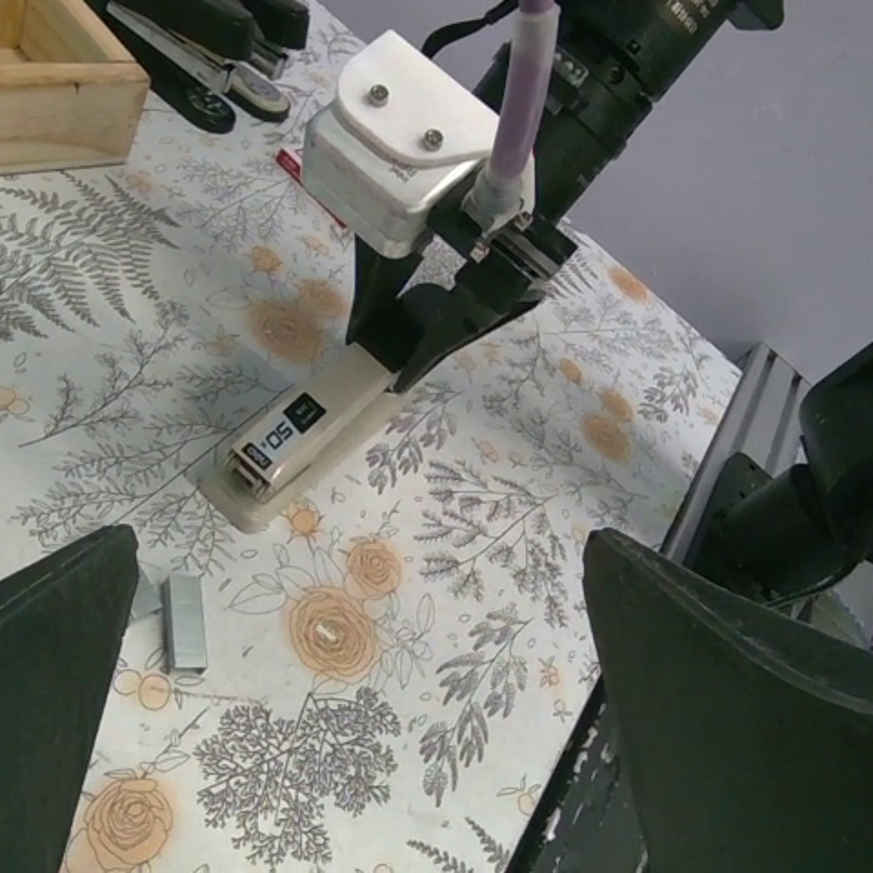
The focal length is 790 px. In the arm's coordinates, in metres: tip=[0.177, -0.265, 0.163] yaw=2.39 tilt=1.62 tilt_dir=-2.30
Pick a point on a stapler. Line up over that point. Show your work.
Stapler: at (211, 46)
Going straight down, the gripper lands at: (150, 799)
Error right in the image ≈ -0.061 m, after correcting for the viewing angle (in raw pixels, the point is right of the landing spot)
Error up in the image ≈ 0.419 m
Image right, in the arm's axes = (cos(yaw), sin(yaw)) = (cos(2.39), sin(2.39)) = (-0.731, 0.683)
Image up, in the arm's axes = (-sin(yaw), cos(yaw)) = (-0.683, -0.731)
Move = error right × image right + error up × image up = -0.061 × (-0.731, 0.683) + 0.419 × (-0.683, -0.731) = (-0.242, -0.348) m
Goal = tip + move = (0.177, -0.265) + (-0.242, -0.348) = (-0.065, -0.613) m
Distance to move = √((-0.242)² + (-0.348)²) = 0.424 m
Lined up before the move (within 0.02 m)? 0.424 ≥ 0.02, so no
